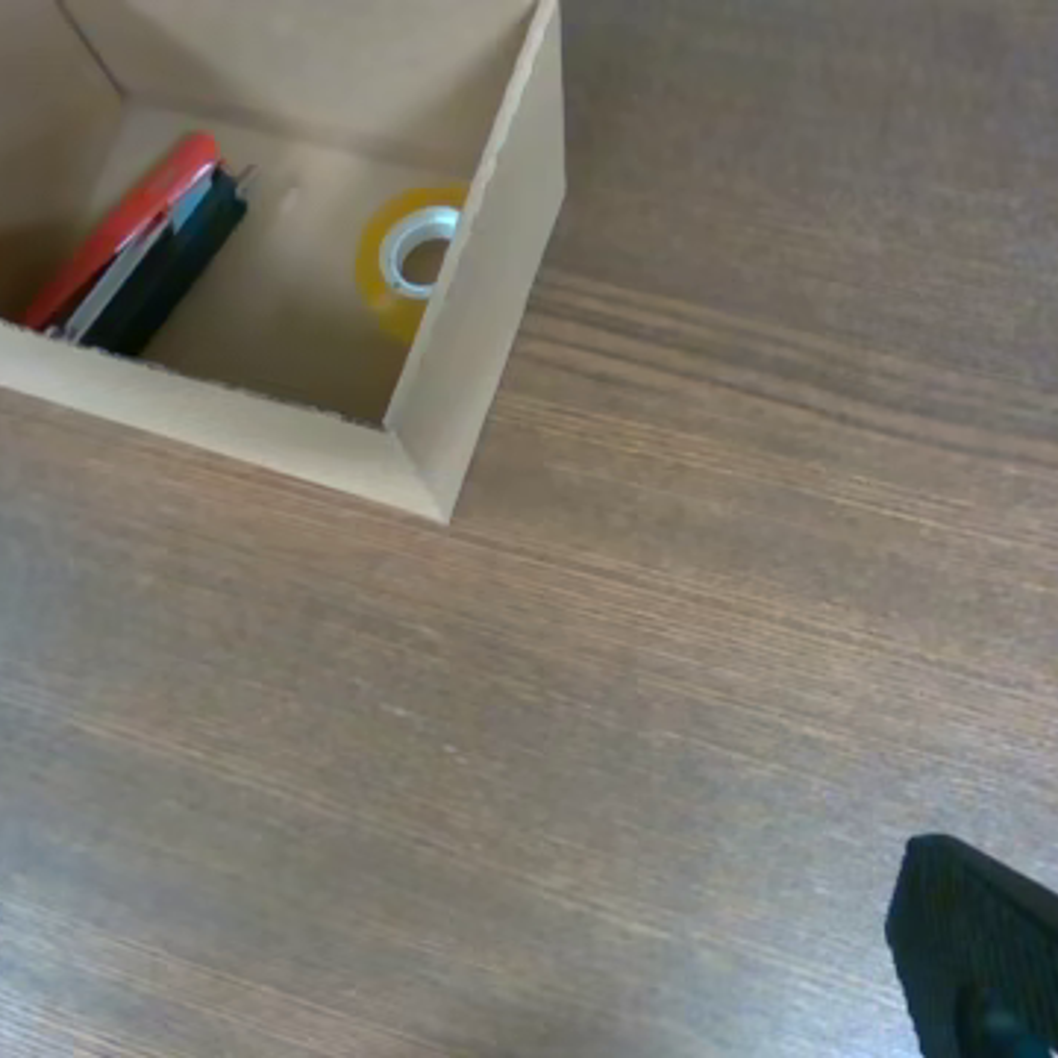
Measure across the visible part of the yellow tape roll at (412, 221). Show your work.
True span ≈ 5.3 cm
Edge pixels: (377, 318), (425, 189)
Apparent span = √((425 − 377)² + (318 − 189)²) = 138 px
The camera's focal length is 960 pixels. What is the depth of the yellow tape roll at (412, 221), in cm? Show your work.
Distance from the camera = focal length × true span ÷ apparent span = 960 × 5.3 ÷ 138 = 36.9 cm
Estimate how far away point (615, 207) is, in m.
0.353
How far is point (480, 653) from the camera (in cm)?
32.6
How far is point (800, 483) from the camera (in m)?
0.322
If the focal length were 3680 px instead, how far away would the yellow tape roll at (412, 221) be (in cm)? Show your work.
Distance from the camera = focal length × true span ÷ apparent span = 3680 × 5.3 ÷ 138 = 141.3 cm
